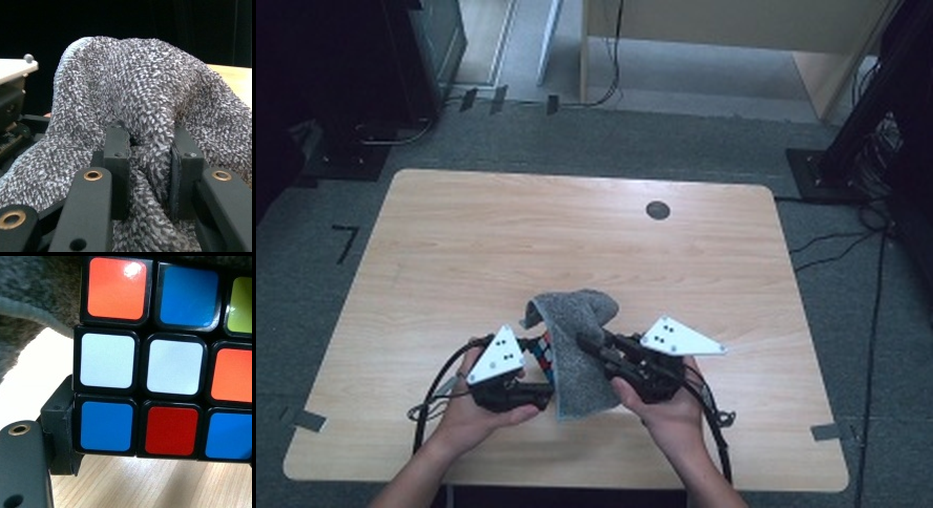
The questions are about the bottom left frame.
[request] Is the surface at (186, 464) nearer to the camera than the surface at (113, 346), or the other way round?
[reply] The surface at (113, 346)
[request] Estimate the real-world distance between the surface at (7, 398) and the puzzle cube at (172, 358). Roughly is fine.
[reply] 21 cm
[request] Taking depth into account, what's the distance between the surface at (113, 346) and the surface at (103, 446)? Roughly is fine.
[reply] 4 cm
